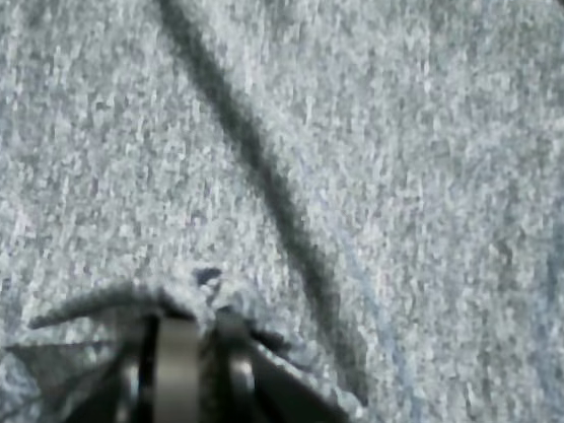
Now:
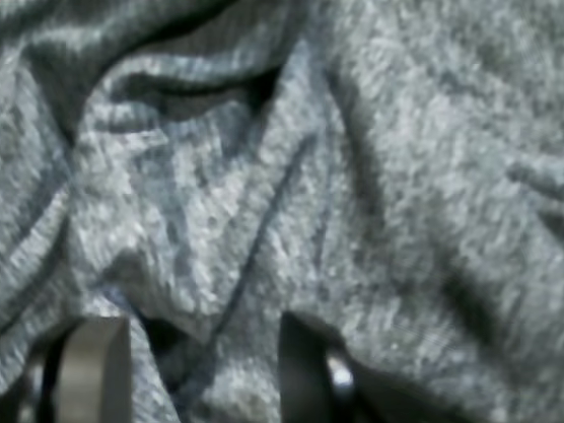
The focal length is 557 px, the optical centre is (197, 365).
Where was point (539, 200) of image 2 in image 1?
out of view
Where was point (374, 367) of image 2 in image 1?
out of view
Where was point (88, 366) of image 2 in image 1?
moved
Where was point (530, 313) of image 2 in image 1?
out of view
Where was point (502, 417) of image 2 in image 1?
out of view
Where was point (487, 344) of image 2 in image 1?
out of view
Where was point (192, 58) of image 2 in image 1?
out of view
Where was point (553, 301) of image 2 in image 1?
out of view
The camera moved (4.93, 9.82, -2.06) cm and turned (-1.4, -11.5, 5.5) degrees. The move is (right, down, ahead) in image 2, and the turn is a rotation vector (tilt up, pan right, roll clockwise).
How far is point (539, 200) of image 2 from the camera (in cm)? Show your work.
Match in image 1: out of view, so can't triangulate
Depth by eye: about 13.5 cm
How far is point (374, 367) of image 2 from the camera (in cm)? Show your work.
Match in image 1: out of view, so can't triangulate
Depth by eye: about 13.2 cm
